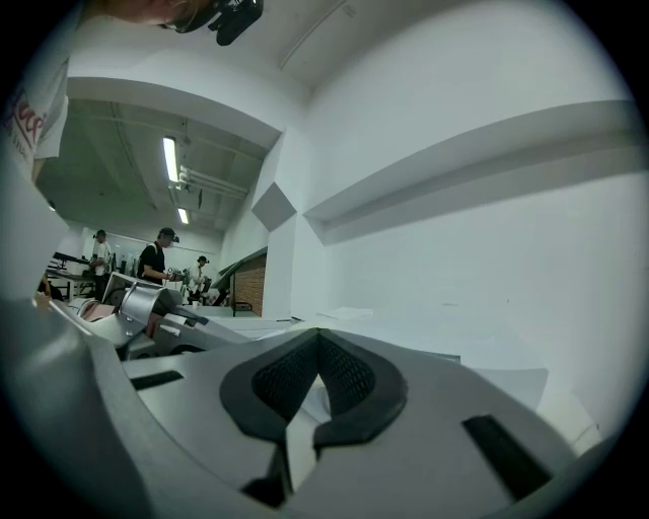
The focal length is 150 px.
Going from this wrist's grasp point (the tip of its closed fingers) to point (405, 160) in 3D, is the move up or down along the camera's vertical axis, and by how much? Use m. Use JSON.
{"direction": "up", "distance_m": 0.361}

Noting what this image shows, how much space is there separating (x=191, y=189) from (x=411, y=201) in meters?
4.194

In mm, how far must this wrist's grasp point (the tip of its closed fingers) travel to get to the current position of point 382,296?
535

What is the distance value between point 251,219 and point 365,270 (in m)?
1.887

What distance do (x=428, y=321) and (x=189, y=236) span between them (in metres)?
6.359

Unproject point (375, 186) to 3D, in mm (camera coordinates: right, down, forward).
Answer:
(209, -280, 566)

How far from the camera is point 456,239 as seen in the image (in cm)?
39.9

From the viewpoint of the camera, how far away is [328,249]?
87.0 cm

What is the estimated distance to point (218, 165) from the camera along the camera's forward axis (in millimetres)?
2492

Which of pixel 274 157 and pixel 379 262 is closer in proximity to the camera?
pixel 379 262

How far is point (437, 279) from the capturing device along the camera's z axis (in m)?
0.430

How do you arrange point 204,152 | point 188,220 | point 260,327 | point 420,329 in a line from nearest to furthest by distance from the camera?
point 260,327 → point 420,329 → point 204,152 → point 188,220

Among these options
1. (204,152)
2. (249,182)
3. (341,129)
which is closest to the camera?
(341,129)

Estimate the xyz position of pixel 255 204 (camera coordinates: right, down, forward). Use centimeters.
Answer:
(-47.5, -35.6, 98.1)

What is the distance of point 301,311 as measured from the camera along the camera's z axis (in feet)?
2.413

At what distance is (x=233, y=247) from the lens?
280.9 centimetres

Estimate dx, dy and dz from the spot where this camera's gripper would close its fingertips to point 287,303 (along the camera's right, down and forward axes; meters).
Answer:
(-0.172, 0.186, 0.625)

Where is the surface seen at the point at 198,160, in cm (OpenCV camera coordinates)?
(-249.3, -189.1, 224.3)

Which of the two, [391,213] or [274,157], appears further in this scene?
[274,157]

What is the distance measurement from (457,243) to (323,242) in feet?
2.149

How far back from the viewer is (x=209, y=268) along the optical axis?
4550mm

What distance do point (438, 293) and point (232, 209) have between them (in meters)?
4.800

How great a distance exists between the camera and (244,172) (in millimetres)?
2668

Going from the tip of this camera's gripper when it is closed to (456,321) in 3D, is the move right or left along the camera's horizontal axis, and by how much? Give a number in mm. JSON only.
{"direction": "right", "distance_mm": 412}

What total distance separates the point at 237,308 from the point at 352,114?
6.976 ft

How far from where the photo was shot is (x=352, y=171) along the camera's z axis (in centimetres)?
57.9

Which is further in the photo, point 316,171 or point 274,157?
point 274,157
